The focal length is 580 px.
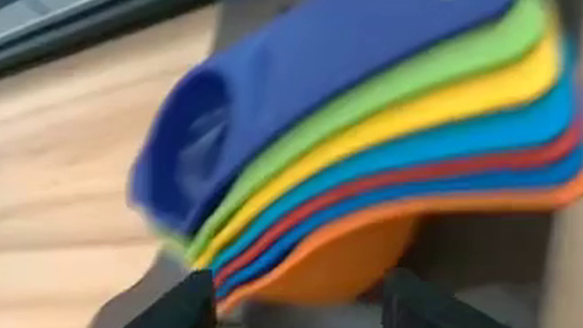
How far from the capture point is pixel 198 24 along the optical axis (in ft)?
1.076

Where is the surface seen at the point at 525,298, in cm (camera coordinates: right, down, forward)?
(8.1, 4.7, 20.6)

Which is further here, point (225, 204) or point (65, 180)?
point (65, 180)

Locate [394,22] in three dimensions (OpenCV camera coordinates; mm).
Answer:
(24, -33, 139)

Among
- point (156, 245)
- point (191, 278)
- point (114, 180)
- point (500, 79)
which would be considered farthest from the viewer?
point (114, 180)

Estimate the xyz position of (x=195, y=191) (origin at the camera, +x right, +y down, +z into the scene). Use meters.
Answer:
(-0.031, 0.009, 0.185)

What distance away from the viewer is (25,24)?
399mm

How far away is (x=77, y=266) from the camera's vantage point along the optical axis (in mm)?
320

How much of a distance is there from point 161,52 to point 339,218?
0.221m

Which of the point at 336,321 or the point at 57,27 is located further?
the point at 57,27

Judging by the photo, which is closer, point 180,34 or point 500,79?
point 500,79

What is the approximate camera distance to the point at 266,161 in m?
0.154

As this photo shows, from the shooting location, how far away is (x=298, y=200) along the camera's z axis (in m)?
0.153

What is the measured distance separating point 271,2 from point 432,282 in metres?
0.161

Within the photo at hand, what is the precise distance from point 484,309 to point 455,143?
100mm

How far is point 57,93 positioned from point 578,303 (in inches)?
12.68

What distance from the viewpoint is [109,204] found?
1.057 feet

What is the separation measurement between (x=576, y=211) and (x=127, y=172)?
224 mm

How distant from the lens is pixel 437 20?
0.132m

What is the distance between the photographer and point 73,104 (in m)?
0.365

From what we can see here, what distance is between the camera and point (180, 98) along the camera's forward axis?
0.194 metres

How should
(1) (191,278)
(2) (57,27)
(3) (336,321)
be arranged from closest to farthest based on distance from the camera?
(1) (191,278), (3) (336,321), (2) (57,27)

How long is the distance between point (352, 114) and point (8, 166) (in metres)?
0.318
